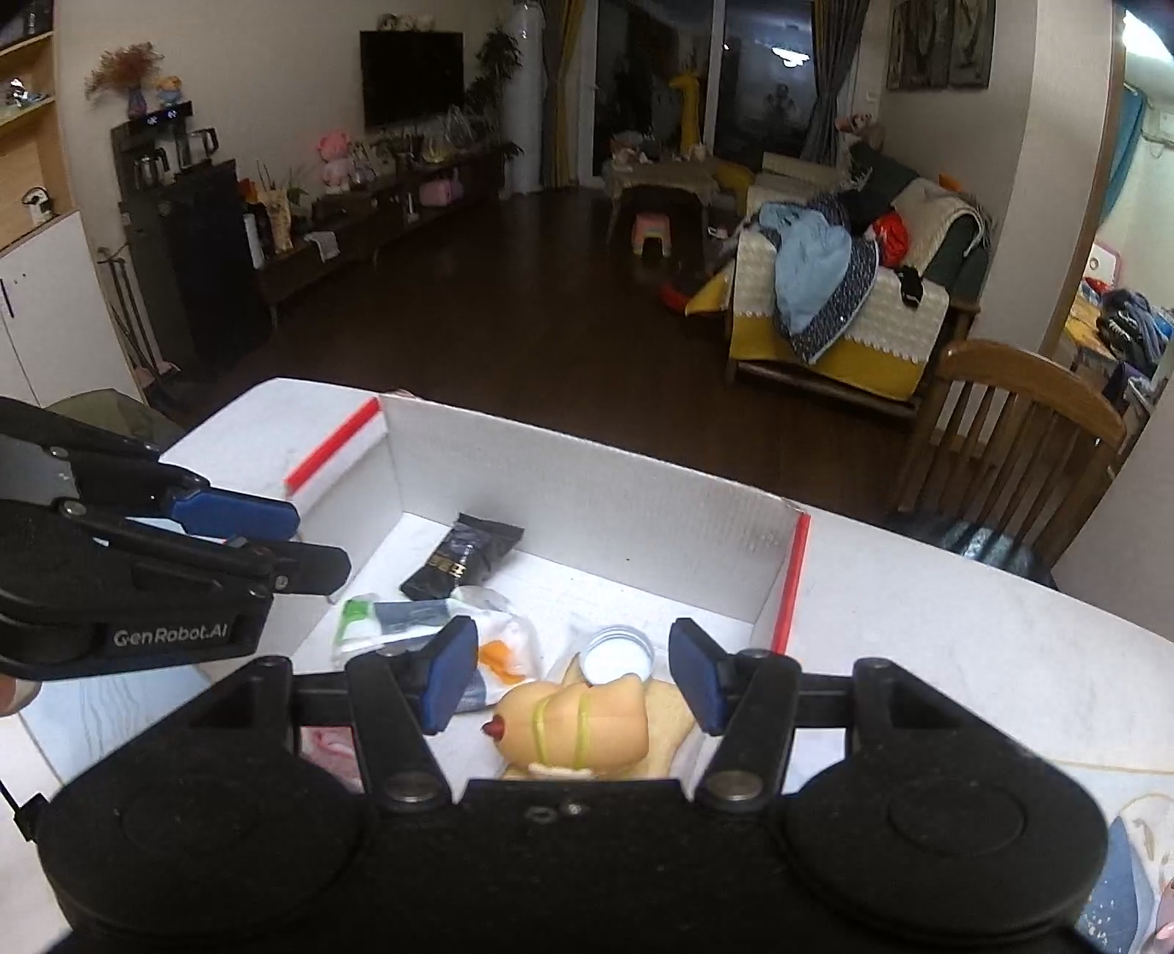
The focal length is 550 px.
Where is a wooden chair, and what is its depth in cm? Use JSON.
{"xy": [1005, 455], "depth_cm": 80.7}
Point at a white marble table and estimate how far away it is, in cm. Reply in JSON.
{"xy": [917, 624], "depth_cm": 34.5}
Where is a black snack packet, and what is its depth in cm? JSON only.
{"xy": [458, 555], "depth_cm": 34.9}
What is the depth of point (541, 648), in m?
0.335
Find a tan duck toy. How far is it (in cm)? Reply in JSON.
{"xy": [579, 722], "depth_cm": 22.8}
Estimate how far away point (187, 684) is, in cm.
29.4
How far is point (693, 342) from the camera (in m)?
2.158
